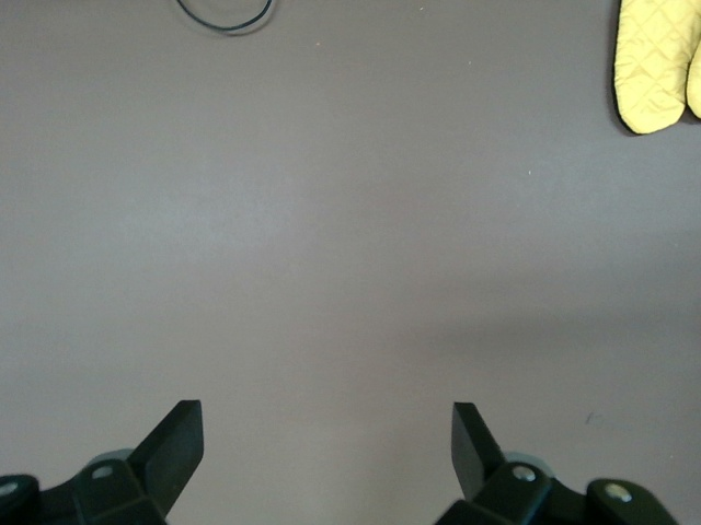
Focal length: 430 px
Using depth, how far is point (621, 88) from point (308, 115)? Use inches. 17.5 inches
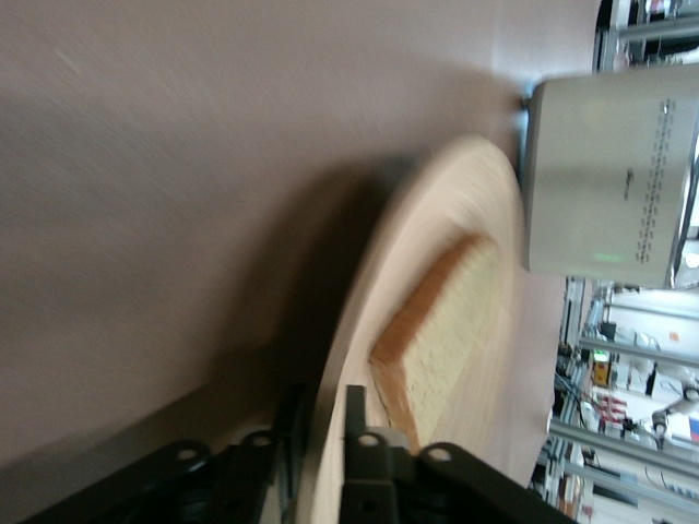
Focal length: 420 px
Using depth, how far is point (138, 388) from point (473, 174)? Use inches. 8.1 inches
